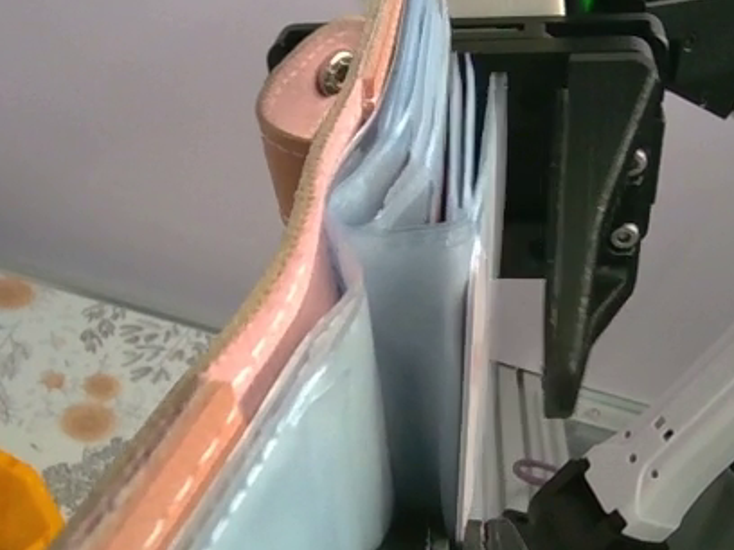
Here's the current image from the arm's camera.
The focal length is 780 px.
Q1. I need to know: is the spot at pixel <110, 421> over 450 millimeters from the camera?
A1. Yes.

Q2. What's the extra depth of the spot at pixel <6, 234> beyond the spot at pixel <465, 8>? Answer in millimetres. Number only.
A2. 630

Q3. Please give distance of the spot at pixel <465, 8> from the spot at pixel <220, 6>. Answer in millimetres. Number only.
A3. 544

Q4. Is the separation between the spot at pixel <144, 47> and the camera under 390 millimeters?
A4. No.

